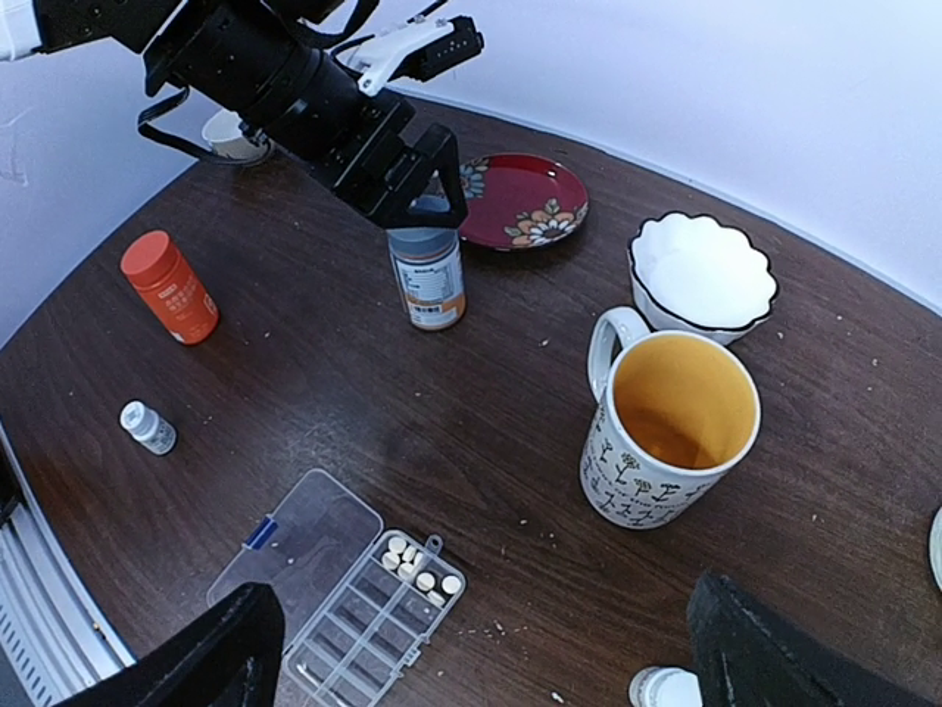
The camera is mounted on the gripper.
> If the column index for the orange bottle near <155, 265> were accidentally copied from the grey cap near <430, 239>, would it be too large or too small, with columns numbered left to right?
Too large.
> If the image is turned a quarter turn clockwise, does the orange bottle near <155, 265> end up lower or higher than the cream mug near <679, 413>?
Higher.
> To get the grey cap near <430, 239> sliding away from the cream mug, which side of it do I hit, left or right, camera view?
Right.
